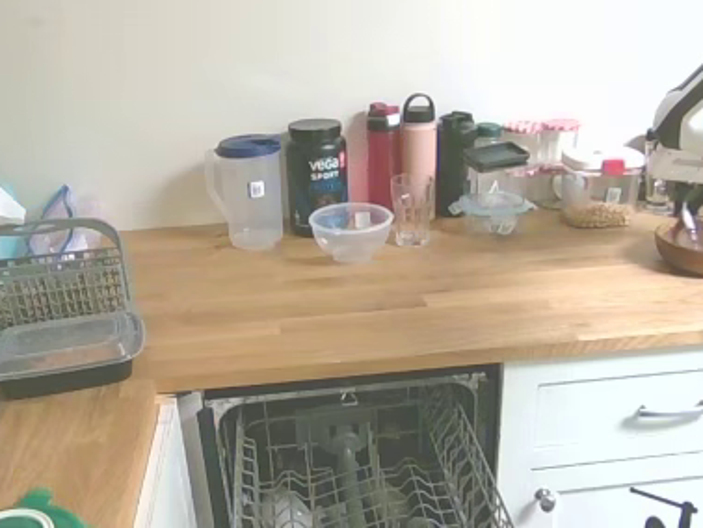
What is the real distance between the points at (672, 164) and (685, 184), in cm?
6.6
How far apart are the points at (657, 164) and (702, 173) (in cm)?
8.0
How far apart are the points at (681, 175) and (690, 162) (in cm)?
3.0
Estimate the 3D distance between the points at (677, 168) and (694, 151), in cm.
16.6
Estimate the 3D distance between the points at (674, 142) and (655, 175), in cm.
19.0
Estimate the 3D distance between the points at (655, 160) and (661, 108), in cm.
17.0
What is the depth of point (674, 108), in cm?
110.0
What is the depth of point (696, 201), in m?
1.36
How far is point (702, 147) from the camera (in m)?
1.13
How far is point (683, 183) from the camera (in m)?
1.33
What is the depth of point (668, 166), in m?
1.30
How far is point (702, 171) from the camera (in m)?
1.29
